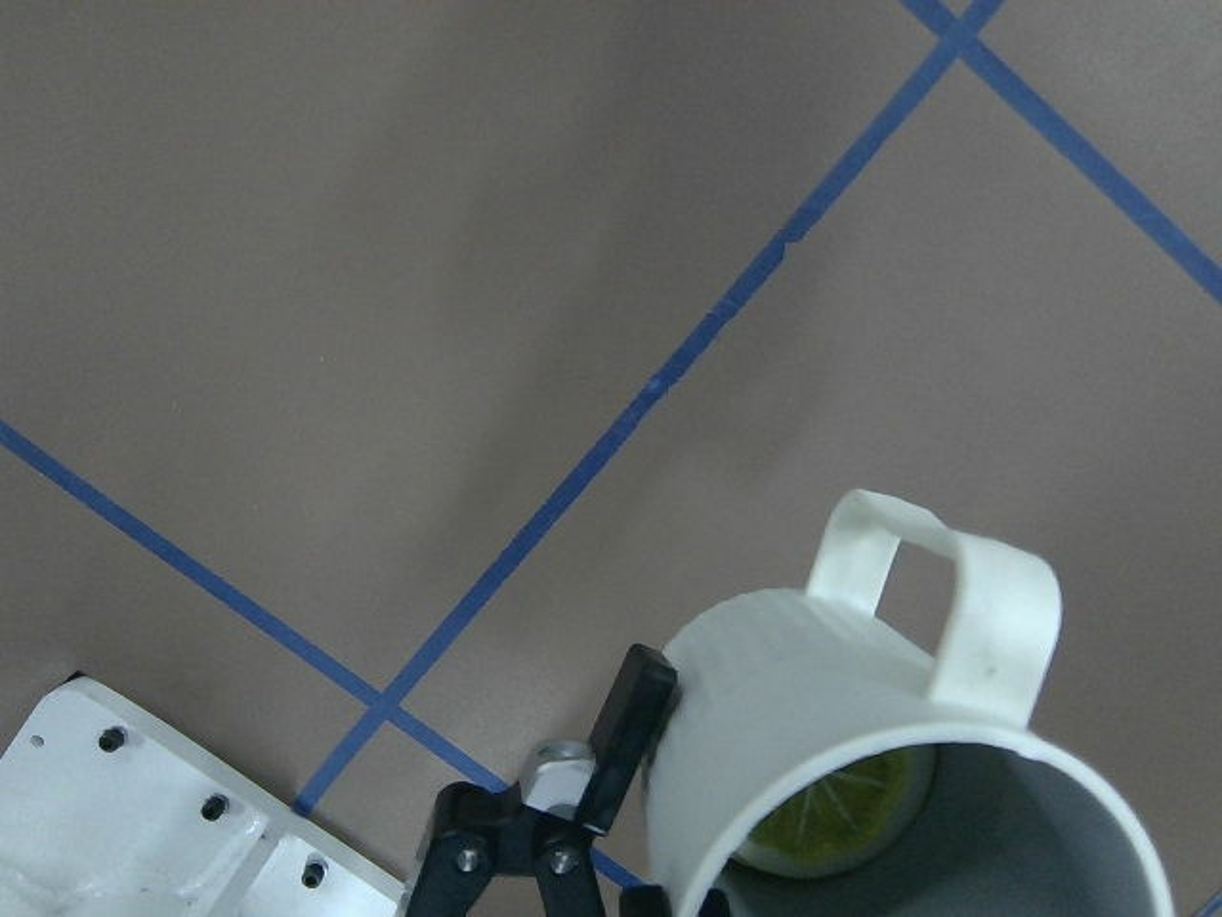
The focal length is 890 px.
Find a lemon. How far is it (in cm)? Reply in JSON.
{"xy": [841, 831], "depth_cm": 22.7}
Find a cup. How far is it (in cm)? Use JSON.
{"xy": [802, 709], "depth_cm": 16.1}
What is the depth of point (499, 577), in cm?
41.8
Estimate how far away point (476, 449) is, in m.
0.402
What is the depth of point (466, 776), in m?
0.447
